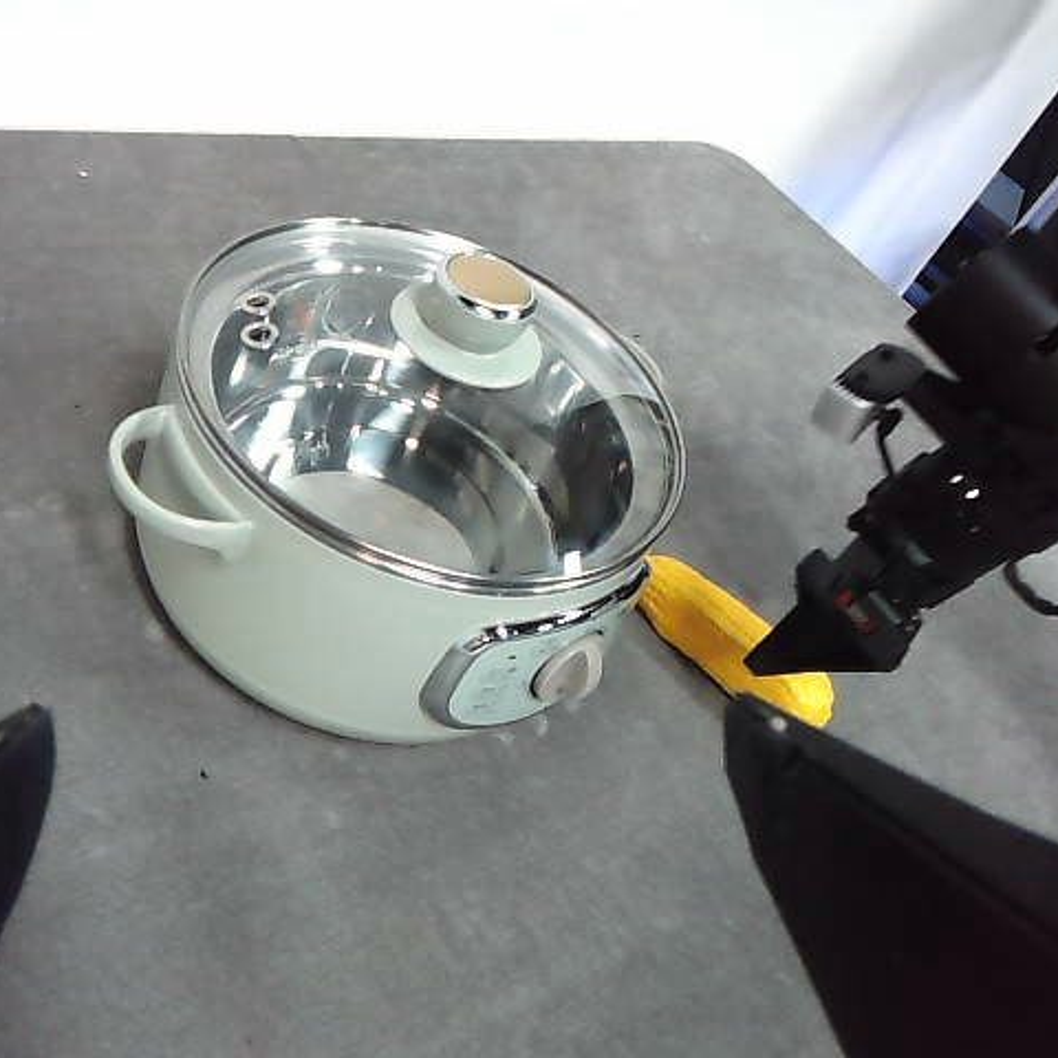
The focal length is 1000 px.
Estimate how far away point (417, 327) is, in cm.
42.4
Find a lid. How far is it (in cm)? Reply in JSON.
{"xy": [474, 461], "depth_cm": 56.8}
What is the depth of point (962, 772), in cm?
59.0
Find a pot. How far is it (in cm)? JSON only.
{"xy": [402, 494], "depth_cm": 58.5}
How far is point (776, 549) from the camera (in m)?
0.678
